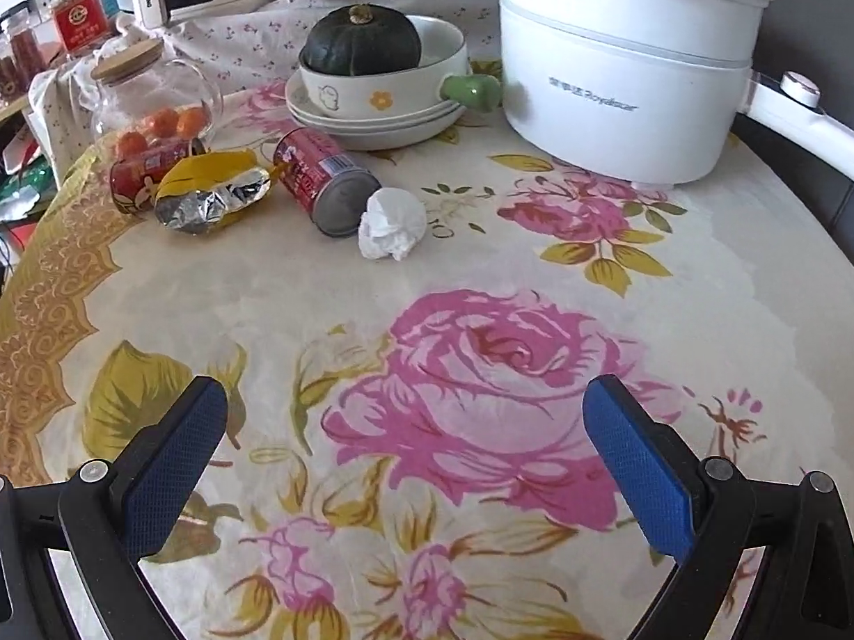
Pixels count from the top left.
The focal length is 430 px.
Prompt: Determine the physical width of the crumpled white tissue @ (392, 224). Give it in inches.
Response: 1.6 inches

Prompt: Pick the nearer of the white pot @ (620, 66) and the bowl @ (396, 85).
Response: The white pot

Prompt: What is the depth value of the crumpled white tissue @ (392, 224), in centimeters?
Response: 24.2 centimeters

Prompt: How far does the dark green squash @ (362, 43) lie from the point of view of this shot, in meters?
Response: 0.308 meters

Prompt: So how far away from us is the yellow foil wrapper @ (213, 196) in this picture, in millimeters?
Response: 287 millimeters

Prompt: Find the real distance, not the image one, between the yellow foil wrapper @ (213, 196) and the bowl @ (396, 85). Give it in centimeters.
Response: 15.9 centimeters

